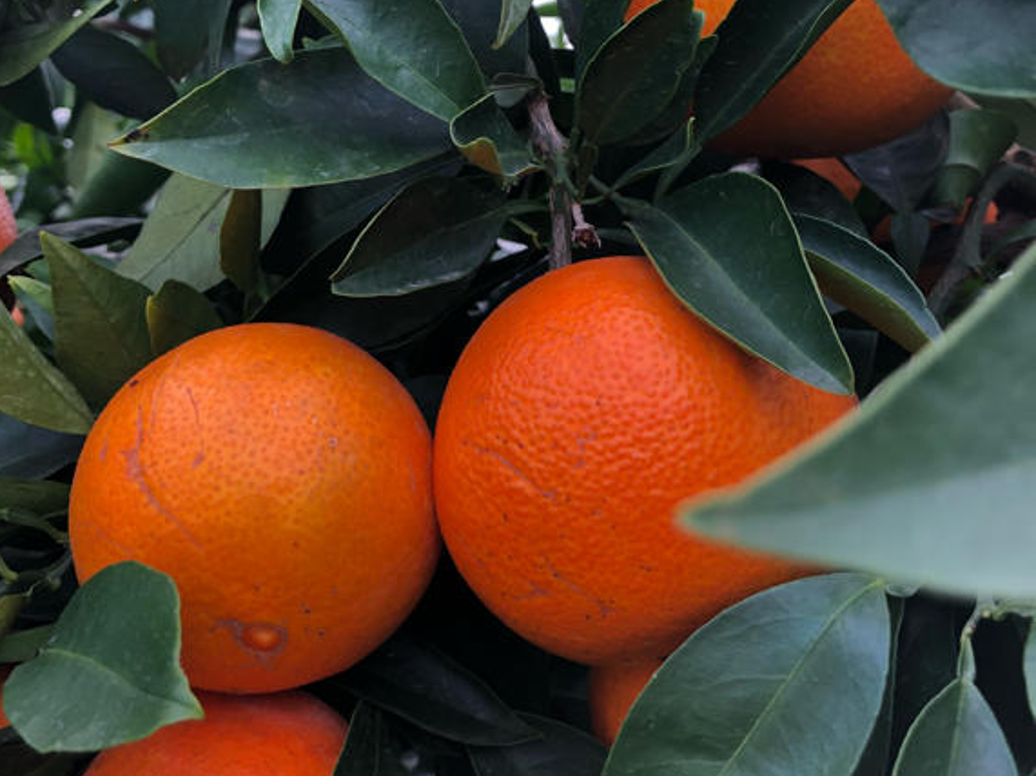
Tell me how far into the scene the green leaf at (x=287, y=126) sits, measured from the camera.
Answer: ~39.3 cm
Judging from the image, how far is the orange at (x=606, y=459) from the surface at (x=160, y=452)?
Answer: ~9.0 cm
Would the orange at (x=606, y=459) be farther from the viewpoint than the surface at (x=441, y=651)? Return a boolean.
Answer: false
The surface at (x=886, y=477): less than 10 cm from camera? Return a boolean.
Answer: false
